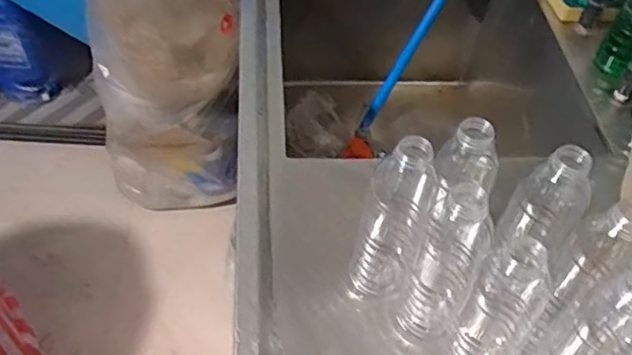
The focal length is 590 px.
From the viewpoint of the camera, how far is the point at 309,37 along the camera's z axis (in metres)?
1.121

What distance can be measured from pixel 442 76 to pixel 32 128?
1.386 metres

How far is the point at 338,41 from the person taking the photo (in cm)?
116.8

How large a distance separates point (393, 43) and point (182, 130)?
0.531 m

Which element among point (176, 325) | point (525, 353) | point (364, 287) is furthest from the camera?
point (176, 325)

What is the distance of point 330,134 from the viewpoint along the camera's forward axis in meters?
1.252

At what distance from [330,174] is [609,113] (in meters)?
0.441

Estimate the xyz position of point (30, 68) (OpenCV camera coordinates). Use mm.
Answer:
(-867, -333, 1791)

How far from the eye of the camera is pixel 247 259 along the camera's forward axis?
0.617m

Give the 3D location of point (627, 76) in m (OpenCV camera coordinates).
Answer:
(0.427, -0.138, 0.808)

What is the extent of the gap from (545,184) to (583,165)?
0.034m

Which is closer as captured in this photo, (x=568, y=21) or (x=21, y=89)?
(x=568, y=21)

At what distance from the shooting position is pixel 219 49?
124.3 centimetres

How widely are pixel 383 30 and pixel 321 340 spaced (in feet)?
2.532

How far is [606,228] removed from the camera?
465 millimetres

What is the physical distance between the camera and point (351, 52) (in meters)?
1.194

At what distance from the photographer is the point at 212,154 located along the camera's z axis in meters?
1.473

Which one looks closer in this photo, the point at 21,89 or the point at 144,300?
the point at 144,300

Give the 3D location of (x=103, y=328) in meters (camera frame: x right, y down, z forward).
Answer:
(-0.568, 0.404, 1.577)

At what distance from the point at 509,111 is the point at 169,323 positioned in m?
1.078

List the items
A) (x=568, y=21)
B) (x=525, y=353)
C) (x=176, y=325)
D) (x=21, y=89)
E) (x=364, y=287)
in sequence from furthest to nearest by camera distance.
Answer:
(x=21, y=89)
(x=176, y=325)
(x=568, y=21)
(x=364, y=287)
(x=525, y=353)

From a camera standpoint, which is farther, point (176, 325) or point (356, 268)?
point (176, 325)

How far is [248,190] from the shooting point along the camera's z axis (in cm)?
67.9
